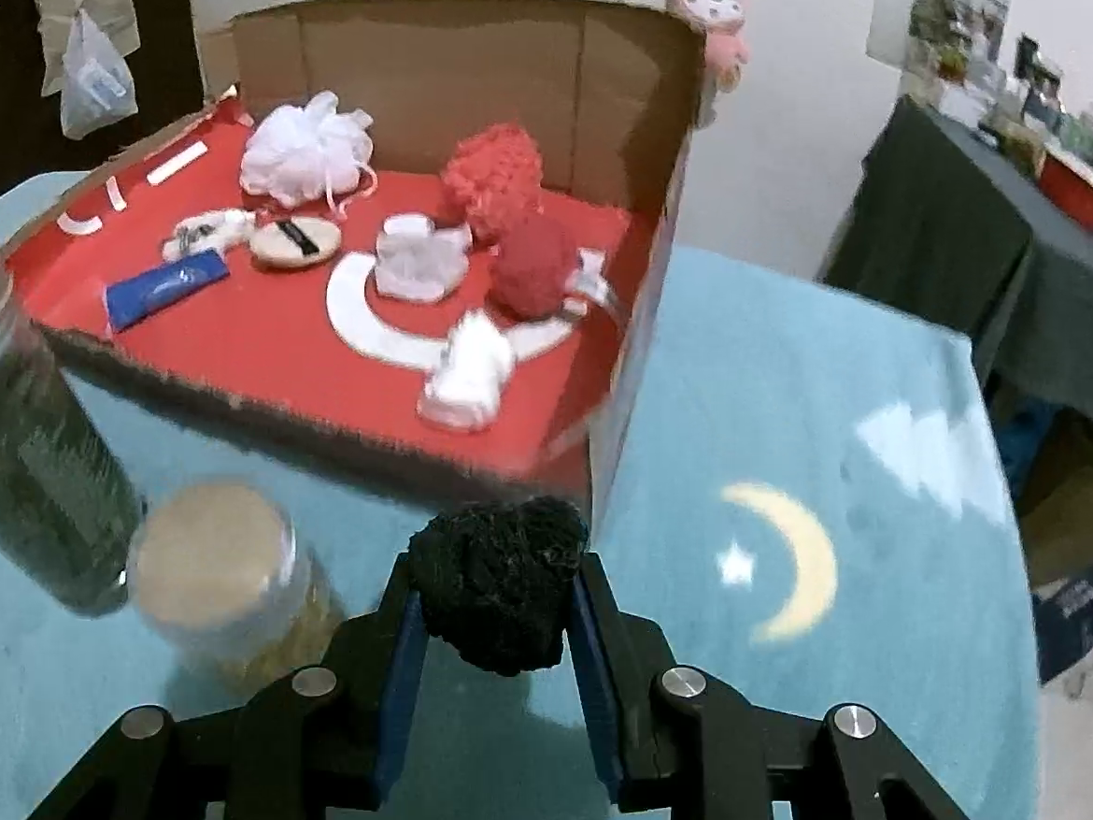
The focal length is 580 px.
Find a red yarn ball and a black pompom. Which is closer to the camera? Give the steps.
Red yarn ball: pixel (536, 260), depth ≈ 25.8 cm
Black pompom: pixel (489, 568), depth ≈ 11.0 cm
Compare the depths: 11.0 < 25.8
Answer: black pompom
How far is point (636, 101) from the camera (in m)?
0.30
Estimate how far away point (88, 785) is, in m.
0.05
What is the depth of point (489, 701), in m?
0.16
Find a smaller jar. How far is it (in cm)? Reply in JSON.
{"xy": [225, 581], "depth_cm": 10.1}
